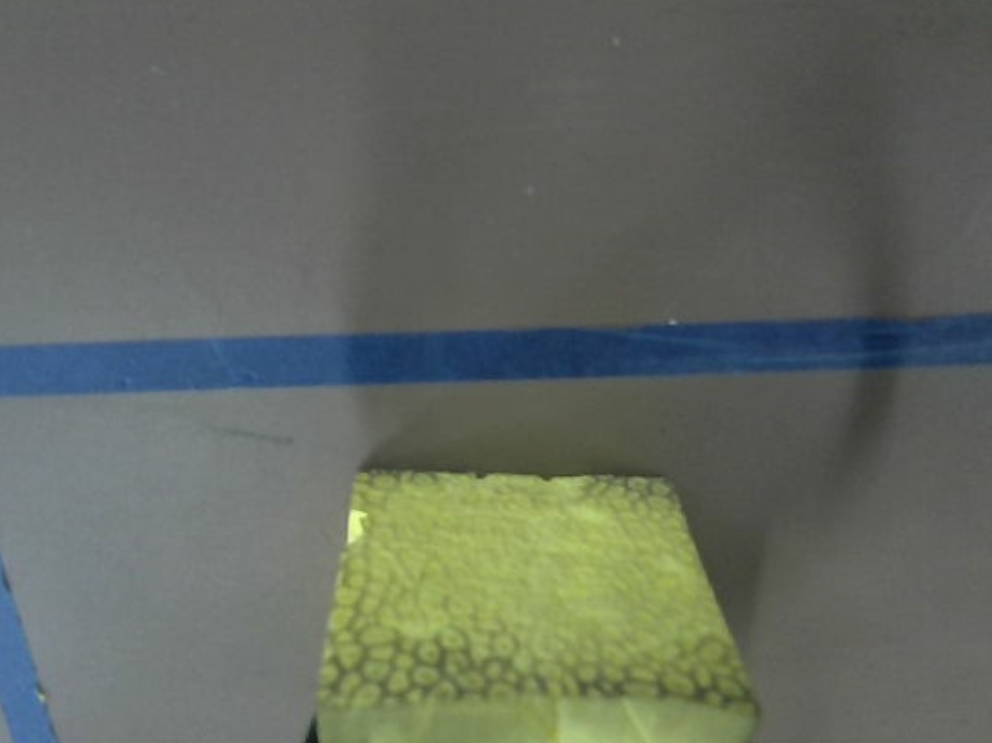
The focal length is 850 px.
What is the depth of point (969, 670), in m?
0.186
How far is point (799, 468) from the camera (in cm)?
16.2
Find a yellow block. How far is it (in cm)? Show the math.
Position in the image: (530, 628)
Endpoints: (322, 654), (738, 654)
Span in the image = 738 − 322 = 416 px
Real span ≈ 5.9 cm
Distance = focal length × real span / span in the image = 850 × 5.9 / 416 = 12.1 cm
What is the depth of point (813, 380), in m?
0.154
